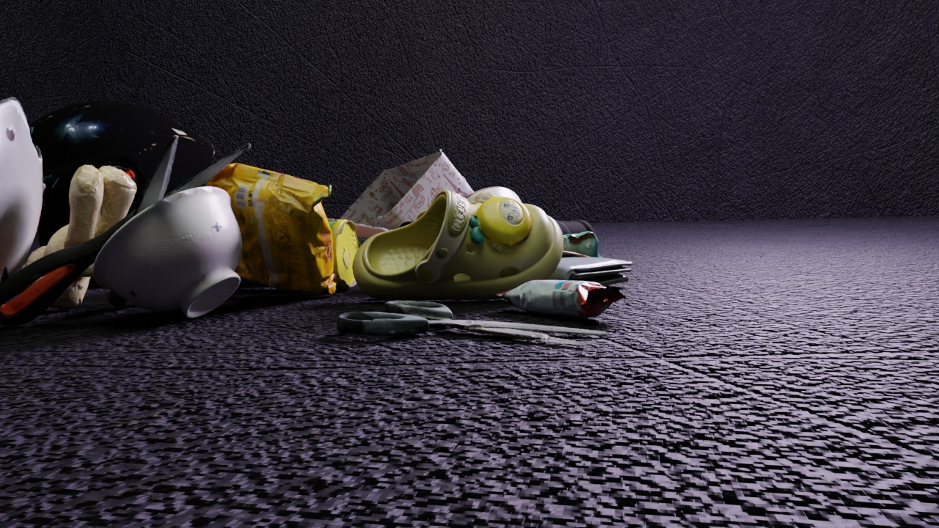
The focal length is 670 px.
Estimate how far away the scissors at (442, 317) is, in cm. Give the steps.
Opposite edges: (337, 320), (605, 332)
Actual size parallel to the image plane ≈ 17.5 cm
Apparent size = √((605 − 337)² + (332 − 320)²) = 268 px
Depth = focal length × actual size ÷ apparent size = 670 × 17.5 ÷ 268 = 43.8 cm
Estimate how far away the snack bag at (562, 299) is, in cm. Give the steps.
Opposite edges: (501, 294), (617, 301)
Actual size parallel to the image plane ≈ 8.5 cm
Apparent size = √((617 − 501)² + (301 − 294)²) = 116 px
Depth = focal length × actual size ÷ apparent size = 670 × 8.5 ÷ 116 = 49.1 cm
